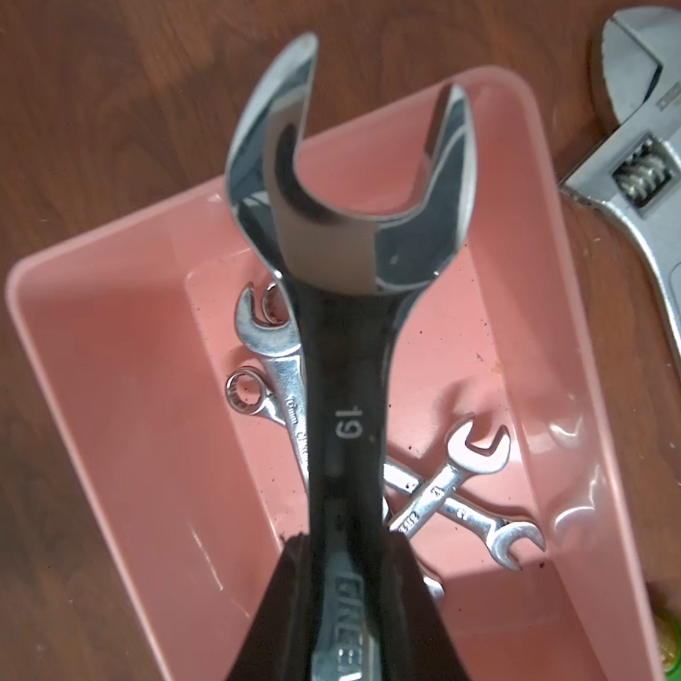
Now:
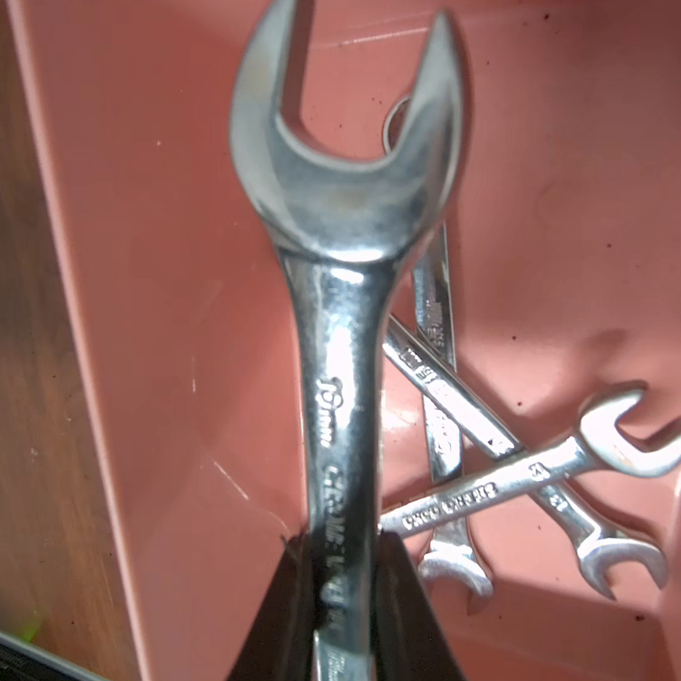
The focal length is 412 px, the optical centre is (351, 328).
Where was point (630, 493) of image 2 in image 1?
[501, 490]
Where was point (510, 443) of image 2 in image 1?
[416, 480]
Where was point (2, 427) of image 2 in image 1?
[2, 636]
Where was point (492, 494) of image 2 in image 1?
[416, 520]
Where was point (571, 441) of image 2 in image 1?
[447, 464]
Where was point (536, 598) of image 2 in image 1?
[474, 583]
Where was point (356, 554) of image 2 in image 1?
moved
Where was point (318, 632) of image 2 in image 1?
on the gripper
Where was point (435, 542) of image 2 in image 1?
hidden
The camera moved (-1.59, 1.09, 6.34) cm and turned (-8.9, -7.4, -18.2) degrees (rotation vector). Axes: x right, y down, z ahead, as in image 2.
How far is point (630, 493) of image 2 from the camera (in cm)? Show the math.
Same point in image 1: (501, 490)
Lens distortion: small, but non-square pixels can throw off triangulation
Estimated depth ~ 13.7 cm
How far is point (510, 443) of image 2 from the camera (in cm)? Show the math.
Same point in image 1: (416, 480)
Lens distortion: small, but non-square pixels can throw off triangulation
Estimated depth ~ 14.2 cm
